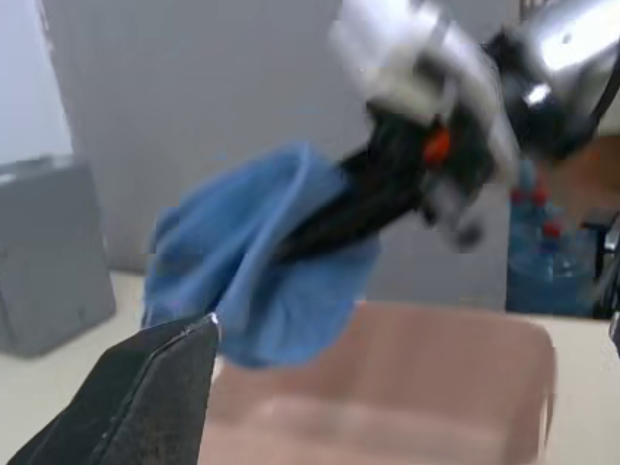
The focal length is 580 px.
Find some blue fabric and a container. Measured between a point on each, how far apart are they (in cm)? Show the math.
Blue fabric: pixel (280, 312), depth ≈ 25.6 cm
Container: pixel (397, 430), depth ≈ 42.7 cm
Difference across the image ≈ 11.6 cm
Depth difference = 42.7 - 25.6 = 17.1 cm
Distance = √(difference across the image² + depth difference²) = √(11.6² + 17.1²) = 20.7 cm
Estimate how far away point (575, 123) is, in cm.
27.8
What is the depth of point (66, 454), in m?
0.06
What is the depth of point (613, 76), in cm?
26.0
